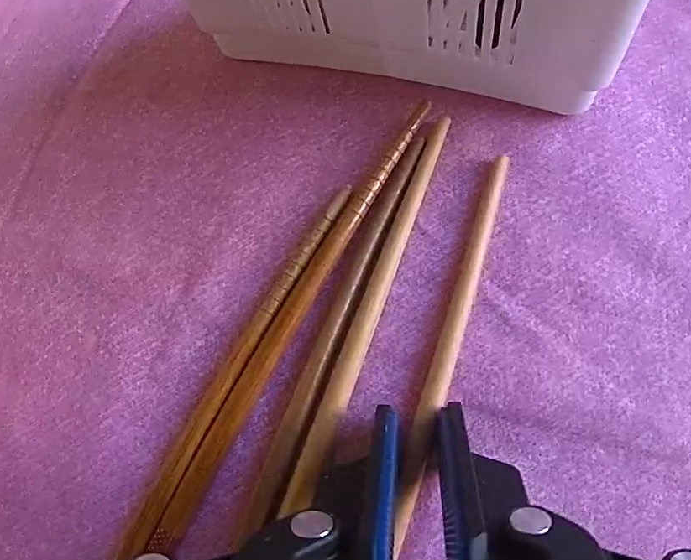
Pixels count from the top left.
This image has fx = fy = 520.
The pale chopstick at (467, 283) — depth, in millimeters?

Looking through the camera, the pale chopstick at (467, 283) is about 133 millimeters away.

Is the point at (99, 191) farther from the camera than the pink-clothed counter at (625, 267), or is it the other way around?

Of the point at (99, 191) and the pink-clothed counter at (625, 267), the one with the larger depth is the point at (99, 191).

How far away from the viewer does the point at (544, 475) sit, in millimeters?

Along the camera's viewing axis, the point at (544, 475) is 118 millimeters out.

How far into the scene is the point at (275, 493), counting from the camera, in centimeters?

The point at (275, 493) is at a depth of 12.6 centimeters.

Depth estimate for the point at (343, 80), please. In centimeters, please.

Looking through the camera, the point at (343, 80) is about 16.3 centimeters away.

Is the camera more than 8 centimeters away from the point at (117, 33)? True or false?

true

